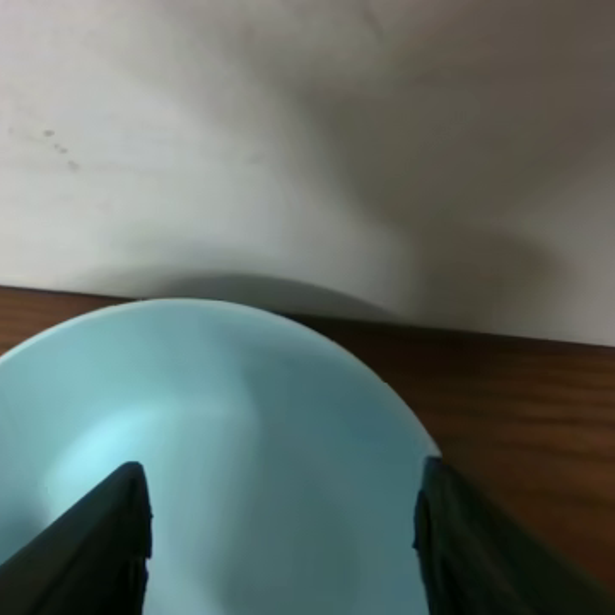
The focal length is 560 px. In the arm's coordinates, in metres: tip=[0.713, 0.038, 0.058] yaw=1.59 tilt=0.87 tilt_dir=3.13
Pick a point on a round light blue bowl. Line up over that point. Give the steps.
Round light blue bowl: at (193, 386)
Going straight down, the gripper lands at: (266, 528)
Gap right in the image ≈ -0.020 m
Gap up in the image ≈ 0.036 m
Image right, in the arm's axes = (cos(yaw), sin(yaw)) = (cos(1.59), sin(1.59)) = (-0.019, 1.000)
Image up, in the arm's axes = (-sin(yaw), cos(yaw)) = (-1.000, -0.019)
Move = gap right * image right + gap up * image up = -0.020 * (-0.019, 1.000) + 0.036 * (-1.000, -0.019) = (-0.036, -0.021) m
Target = tip + move = (0.713, 0.038) + (-0.036, -0.021) = (0.677, 0.017) m
Length of the move = sqrt((-0.036)^2 + (-0.021)^2) = 0.042 m
Lined up before moving (within 0.02 m)? 0.042 >= 0.02, so no
